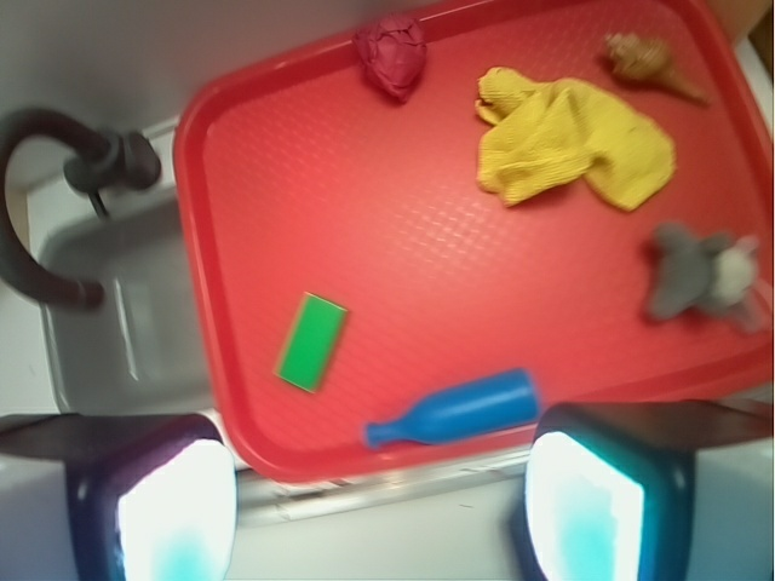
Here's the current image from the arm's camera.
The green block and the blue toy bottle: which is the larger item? The blue toy bottle
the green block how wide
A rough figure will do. ~33 millimeters
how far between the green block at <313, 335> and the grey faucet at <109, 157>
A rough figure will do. ~211 millimeters
